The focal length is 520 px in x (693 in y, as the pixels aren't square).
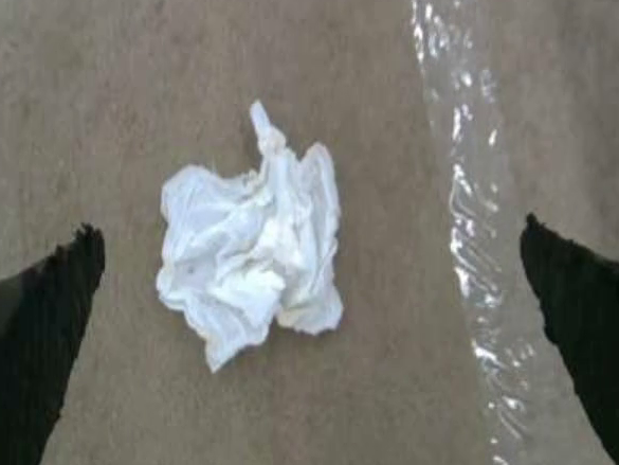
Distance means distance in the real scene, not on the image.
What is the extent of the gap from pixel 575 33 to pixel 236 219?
24.0 centimetres

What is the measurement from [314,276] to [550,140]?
16.7cm

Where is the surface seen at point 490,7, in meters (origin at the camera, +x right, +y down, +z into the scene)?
(0.117, -0.109, 0.343)

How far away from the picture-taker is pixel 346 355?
0.977 ft

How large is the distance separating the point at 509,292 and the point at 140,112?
9.28 inches

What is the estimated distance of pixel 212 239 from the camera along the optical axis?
272 millimetres

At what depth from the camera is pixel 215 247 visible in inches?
10.79

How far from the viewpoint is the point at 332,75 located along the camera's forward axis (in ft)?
1.066

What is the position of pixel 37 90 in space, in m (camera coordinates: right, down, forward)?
(-0.164, -0.065, 0.303)

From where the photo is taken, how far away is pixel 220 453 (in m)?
0.279

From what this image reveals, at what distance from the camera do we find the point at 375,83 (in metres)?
0.328

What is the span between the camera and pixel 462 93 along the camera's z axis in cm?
33.3

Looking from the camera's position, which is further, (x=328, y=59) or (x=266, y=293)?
(x=328, y=59)

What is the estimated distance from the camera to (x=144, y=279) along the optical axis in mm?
293

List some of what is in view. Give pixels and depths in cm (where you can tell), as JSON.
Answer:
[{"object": "shiny clear strip", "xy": [462, 185]}, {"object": "white crumpled tissue", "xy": [251, 252], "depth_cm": 28.0}]

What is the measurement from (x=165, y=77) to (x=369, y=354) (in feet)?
0.574
